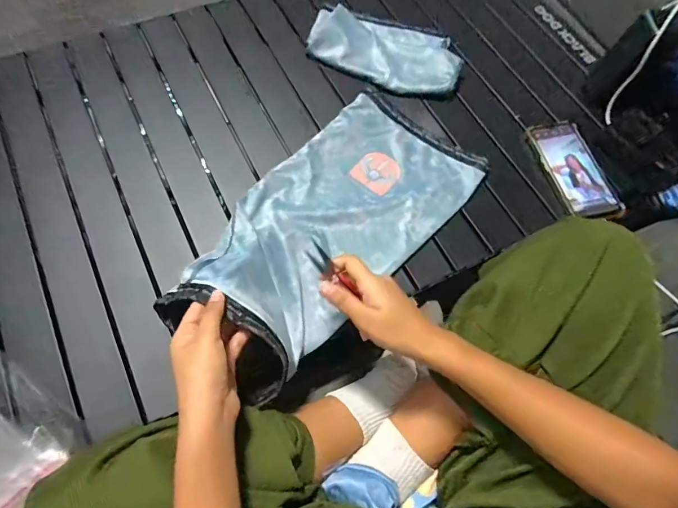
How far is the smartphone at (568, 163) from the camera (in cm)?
58.4
